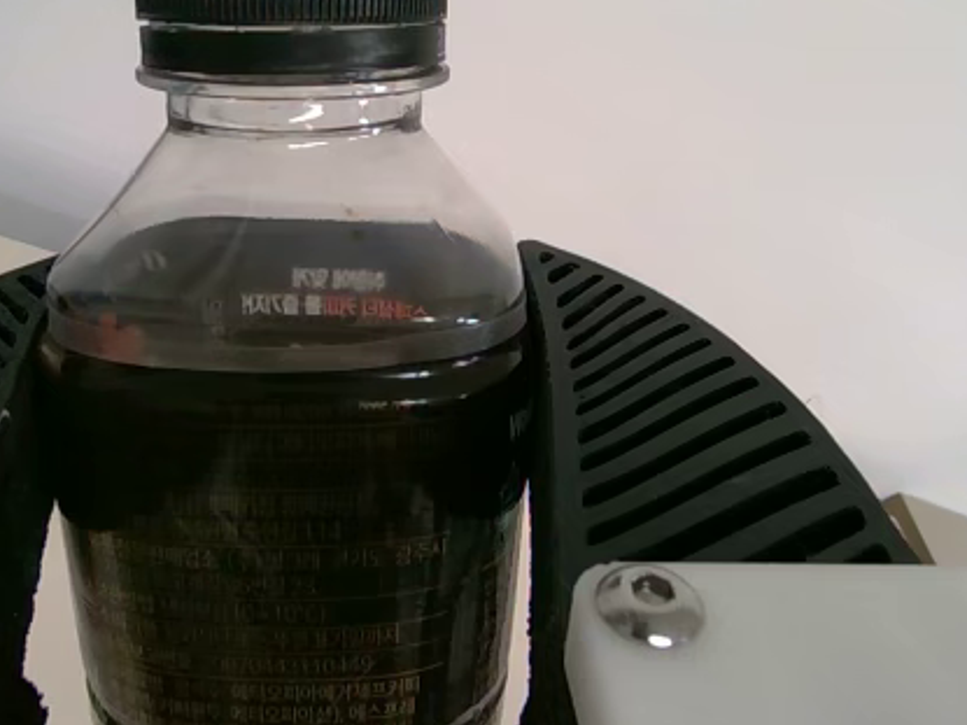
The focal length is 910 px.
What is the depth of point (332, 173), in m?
0.103
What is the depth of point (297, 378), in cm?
9.4
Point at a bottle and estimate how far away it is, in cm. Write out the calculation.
Pixel: (292, 590)
Edges: (47, 383), (530, 383)
Size in pixels = 530 - 47 = 483 px
Physical size ≈ 5.5 cm
Distance from the camera = focal length × physical size / size in pixels = 910 × 5.5 / 483 = 10.4 cm
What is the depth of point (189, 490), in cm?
9.7
